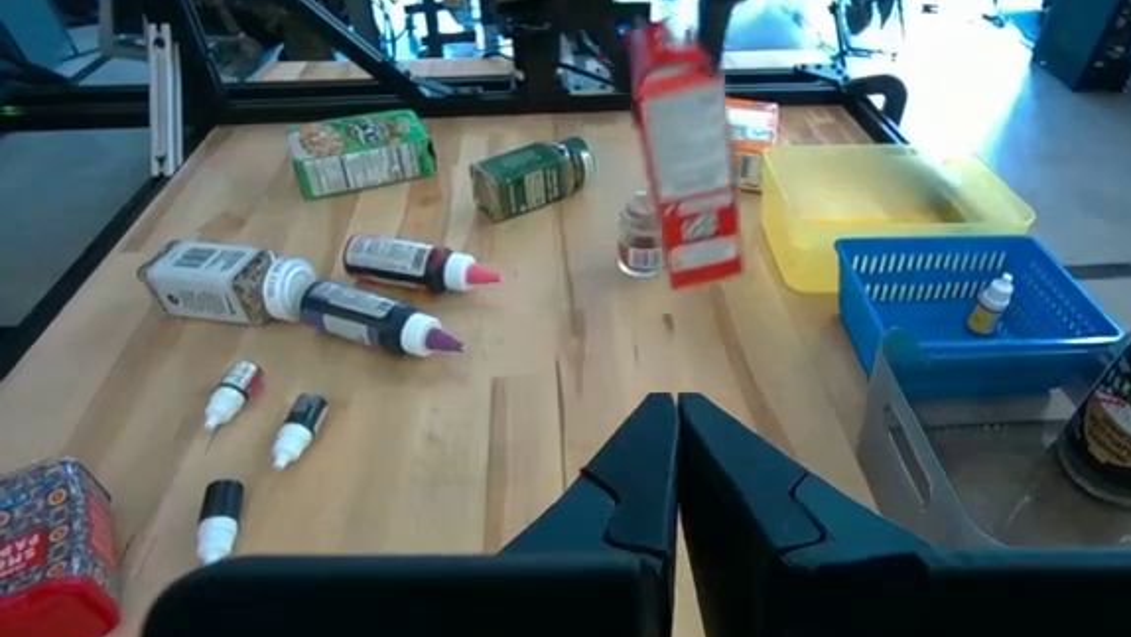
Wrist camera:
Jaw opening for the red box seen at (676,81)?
4.1cm.
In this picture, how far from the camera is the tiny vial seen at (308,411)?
38.1cm.
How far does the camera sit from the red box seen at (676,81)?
28.7cm.
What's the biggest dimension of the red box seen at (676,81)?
12.5cm.
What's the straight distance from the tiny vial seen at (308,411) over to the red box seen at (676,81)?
28.3cm.
